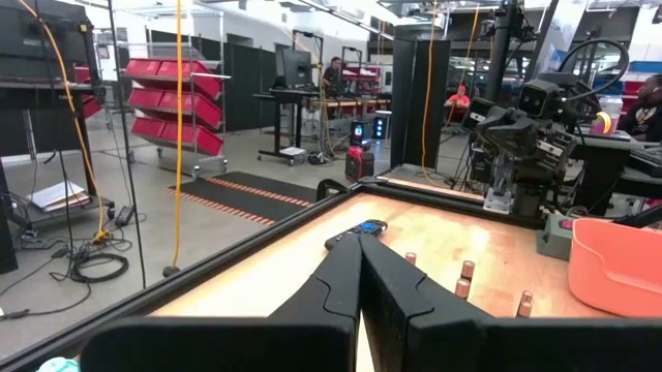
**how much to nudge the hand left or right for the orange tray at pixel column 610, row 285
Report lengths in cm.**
30.7 centimetres right

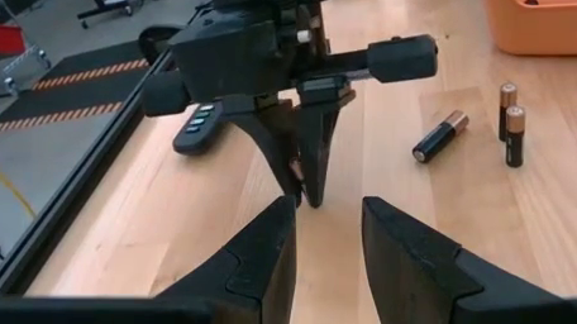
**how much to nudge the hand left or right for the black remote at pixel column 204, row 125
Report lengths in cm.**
9.7 centimetres left

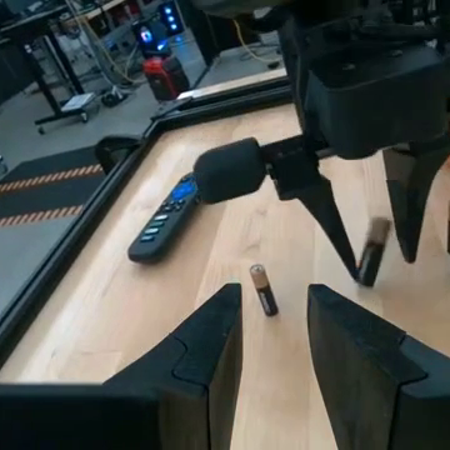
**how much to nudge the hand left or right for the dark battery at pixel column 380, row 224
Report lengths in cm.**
8.9 centimetres right

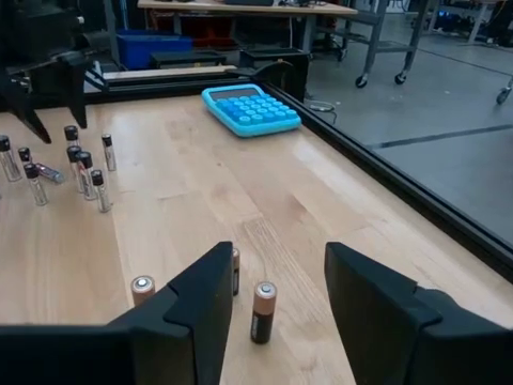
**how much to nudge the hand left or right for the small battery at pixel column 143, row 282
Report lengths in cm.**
7.4 centimetres left

